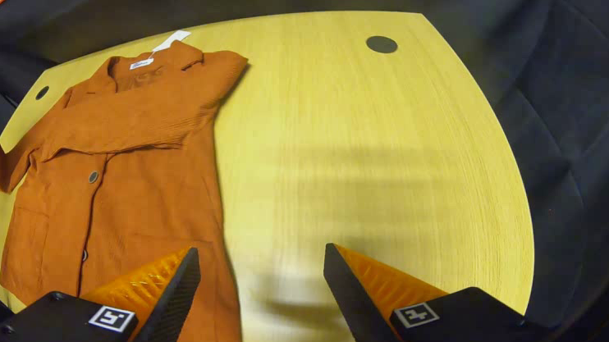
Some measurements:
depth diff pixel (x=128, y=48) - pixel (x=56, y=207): 0.214 metres
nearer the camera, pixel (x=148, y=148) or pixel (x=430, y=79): Pixel (x=148, y=148)
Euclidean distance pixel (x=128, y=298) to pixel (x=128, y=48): 0.666 metres
